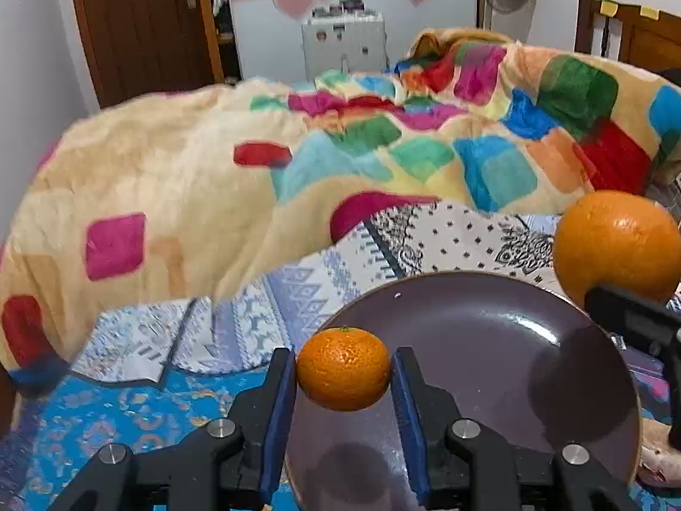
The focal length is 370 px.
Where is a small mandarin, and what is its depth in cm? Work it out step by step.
Position in the image: (342, 368)
Edge pixels: (344, 326), (344, 412)
Size in pixels = 412 − 326 = 86 px
Physical size ≈ 2.8 cm
Depth = focal length × physical size / size in pixels = 370 × 2.8 / 86 = 12.0 cm
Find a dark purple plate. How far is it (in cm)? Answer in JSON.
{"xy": [495, 358], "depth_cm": 19.9}
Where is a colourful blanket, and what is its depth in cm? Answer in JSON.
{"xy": [344, 166], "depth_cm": 40.8}
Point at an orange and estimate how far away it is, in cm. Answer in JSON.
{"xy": [618, 246], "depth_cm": 11.0}
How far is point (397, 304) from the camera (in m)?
0.231
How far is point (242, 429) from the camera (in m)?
0.077
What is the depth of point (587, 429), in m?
0.152
